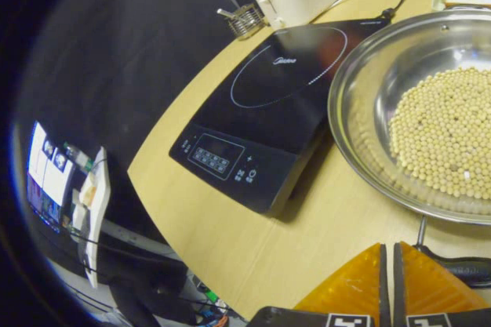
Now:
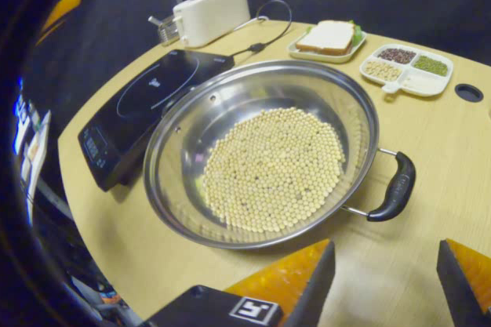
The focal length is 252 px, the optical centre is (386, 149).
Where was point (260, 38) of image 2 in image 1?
[379, 5]
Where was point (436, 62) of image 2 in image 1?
out of view
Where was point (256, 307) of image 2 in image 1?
on the gripper
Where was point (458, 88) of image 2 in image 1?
out of view
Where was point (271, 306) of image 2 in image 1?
on the gripper
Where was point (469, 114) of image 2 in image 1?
out of view
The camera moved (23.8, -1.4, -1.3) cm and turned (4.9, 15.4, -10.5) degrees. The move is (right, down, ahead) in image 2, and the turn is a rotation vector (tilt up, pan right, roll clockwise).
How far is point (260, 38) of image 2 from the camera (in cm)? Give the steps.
In image 1: (379, 5)
Lens distortion: too large to triangulate
Depth by eye ~ 53.6 cm
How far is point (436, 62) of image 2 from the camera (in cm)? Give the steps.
In image 1: out of view, so can't triangulate
Depth by eye ~ 47.9 cm
